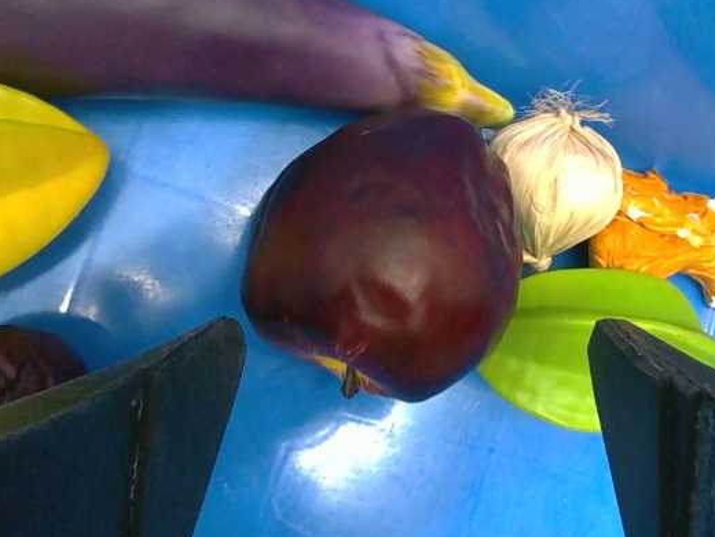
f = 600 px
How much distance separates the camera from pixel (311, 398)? Around 206 mm.
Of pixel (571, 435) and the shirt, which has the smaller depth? The camera can't see the shirt from here.
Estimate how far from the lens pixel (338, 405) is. I'd say 208 mm.
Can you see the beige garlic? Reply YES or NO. YES
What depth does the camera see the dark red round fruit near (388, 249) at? Around 139 mm.
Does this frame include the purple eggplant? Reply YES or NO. YES
